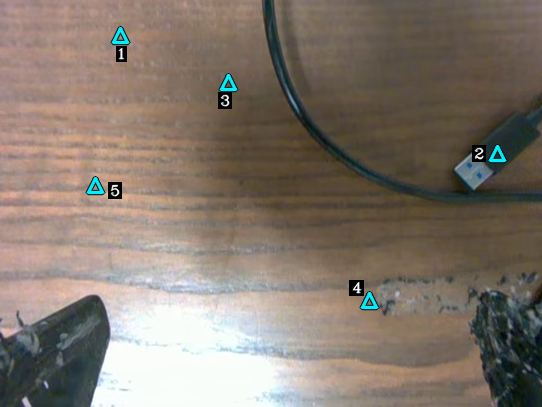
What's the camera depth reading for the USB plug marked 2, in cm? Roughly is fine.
15 centimeters.
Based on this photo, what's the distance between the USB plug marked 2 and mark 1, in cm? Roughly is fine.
17 centimeters.
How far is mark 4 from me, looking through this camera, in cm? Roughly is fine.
16 centimeters.
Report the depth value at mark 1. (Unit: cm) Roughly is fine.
16 centimeters.
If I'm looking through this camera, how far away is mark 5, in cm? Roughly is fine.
16 centimeters.
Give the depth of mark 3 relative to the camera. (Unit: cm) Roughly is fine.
16 centimeters.
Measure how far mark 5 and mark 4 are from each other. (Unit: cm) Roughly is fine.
13 centimeters.
